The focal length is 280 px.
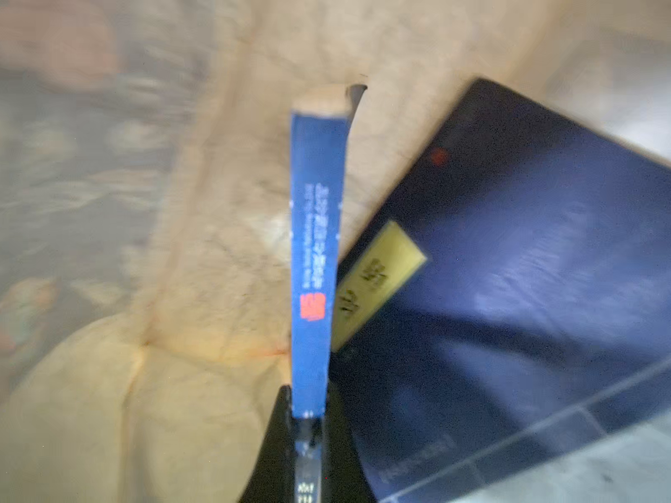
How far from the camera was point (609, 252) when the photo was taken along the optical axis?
98mm

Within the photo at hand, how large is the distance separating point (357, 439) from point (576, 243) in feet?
0.493

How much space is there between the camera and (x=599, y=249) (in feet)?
0.327

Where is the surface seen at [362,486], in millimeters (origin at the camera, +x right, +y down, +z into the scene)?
(5, 46, 61)

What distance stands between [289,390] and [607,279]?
4.17 inches

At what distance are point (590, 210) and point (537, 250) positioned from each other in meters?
0.018

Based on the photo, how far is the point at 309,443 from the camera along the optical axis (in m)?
0.082

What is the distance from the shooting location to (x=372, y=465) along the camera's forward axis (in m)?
0.171

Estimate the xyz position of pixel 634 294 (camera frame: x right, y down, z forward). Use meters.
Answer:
(0.090, 0.012, 0.095)

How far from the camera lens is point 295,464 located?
0.081 metres

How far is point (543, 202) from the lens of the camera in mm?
109

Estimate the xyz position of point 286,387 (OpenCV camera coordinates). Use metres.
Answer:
(-0.016, 0.041, 0.091)

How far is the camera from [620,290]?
96mm

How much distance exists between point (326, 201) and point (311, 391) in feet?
0.165

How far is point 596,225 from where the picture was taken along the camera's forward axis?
0.329 feet

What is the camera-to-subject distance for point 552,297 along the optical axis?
4.16 inches
